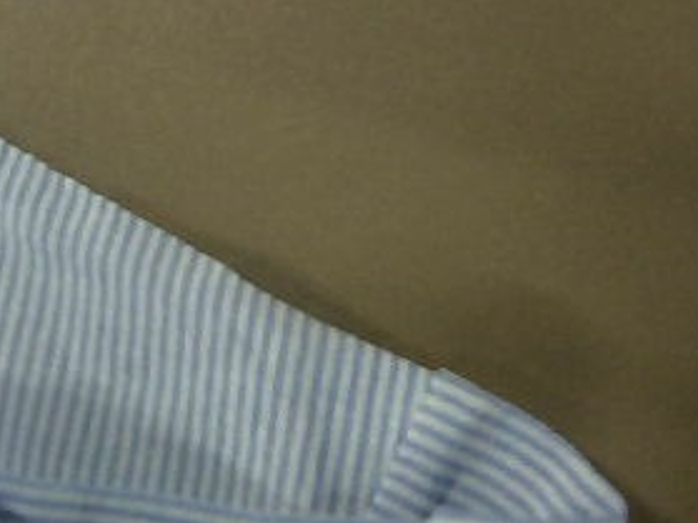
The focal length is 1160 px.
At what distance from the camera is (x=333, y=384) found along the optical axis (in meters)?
0.167

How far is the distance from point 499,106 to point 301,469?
0.059 meters

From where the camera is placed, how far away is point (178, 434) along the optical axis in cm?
17.3

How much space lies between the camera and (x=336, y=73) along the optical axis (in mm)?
169

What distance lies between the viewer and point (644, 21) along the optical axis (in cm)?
16.1

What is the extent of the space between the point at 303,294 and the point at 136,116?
38 millimetres

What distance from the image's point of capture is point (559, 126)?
0.163 meters

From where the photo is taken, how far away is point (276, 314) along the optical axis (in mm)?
168

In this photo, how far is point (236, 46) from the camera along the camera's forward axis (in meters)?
0.172

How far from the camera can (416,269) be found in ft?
0.548

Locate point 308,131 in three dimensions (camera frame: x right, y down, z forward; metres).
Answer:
(-0.006, -0.019, 0.170)

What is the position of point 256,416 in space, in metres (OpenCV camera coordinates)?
(-0.013, 0.022, 0.168)

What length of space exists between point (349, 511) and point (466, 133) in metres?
0.056

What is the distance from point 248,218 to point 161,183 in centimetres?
1.5

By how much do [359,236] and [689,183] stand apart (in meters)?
0.046

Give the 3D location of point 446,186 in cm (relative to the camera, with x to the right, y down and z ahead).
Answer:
(1.4, -1.1, 16.6)

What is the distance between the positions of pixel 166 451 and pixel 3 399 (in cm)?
2.6

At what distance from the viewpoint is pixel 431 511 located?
16.2cm
